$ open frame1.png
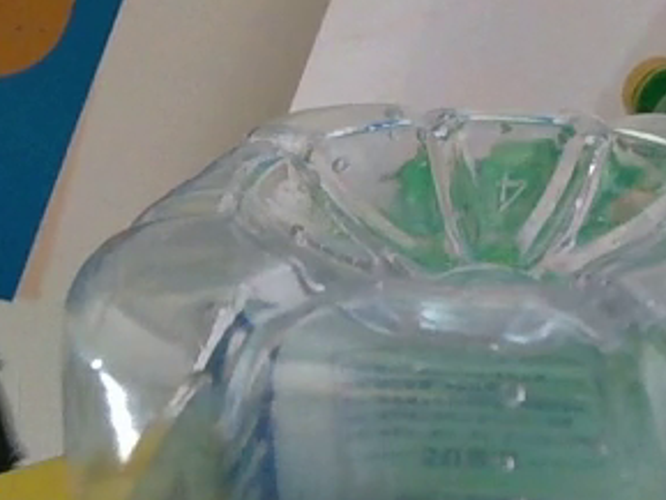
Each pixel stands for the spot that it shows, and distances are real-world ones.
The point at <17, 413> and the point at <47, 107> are 233 mm apart.
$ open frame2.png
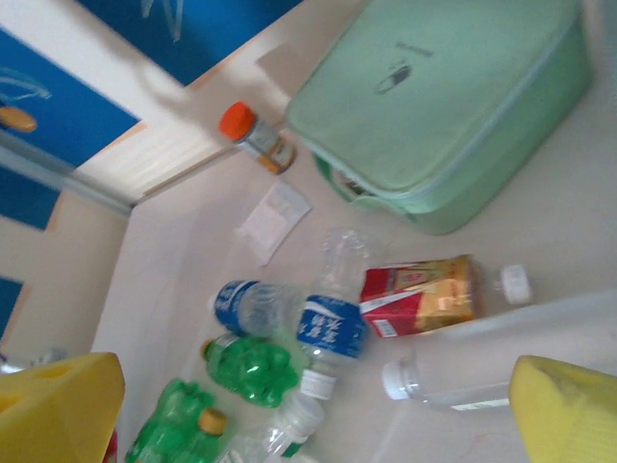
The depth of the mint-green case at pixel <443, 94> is 341 mm.
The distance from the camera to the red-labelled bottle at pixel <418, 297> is 310 mm.
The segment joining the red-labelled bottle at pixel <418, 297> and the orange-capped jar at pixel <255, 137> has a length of 323 mm.
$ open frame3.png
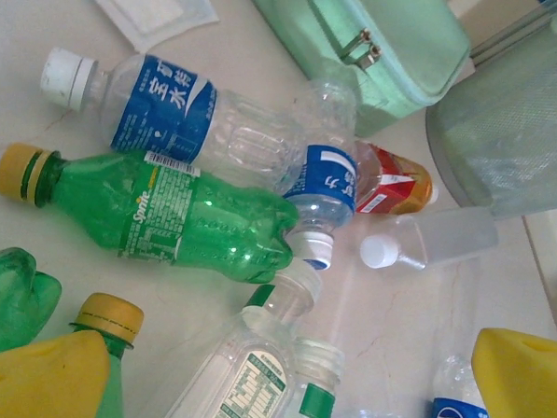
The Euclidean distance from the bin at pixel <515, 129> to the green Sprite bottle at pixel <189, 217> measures 407 mm.
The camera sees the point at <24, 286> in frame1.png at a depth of 706 mm.
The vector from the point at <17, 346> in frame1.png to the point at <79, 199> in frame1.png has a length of 118 mm.
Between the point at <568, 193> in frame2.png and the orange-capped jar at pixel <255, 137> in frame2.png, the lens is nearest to the point at <568, 193> in frame2.png.
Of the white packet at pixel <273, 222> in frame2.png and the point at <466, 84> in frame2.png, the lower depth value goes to the point at <466, 84> in frame2.png.
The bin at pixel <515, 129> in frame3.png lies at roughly 422 mm from the camera.
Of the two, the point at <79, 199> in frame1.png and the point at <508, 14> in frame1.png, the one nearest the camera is the point at <508, 14> in frame1.png.
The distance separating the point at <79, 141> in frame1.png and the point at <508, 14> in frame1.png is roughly 355 mm.
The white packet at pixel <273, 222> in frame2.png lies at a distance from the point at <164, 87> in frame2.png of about 294 mm.
